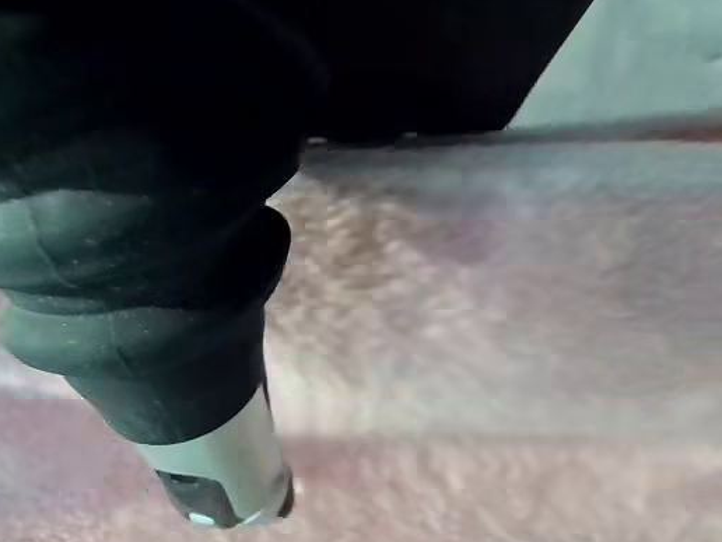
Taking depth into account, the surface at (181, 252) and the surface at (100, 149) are 1.6 centimeters apart.
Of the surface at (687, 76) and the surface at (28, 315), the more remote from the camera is the surface at (687, 76).
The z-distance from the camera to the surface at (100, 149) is 4.8 centimeters.
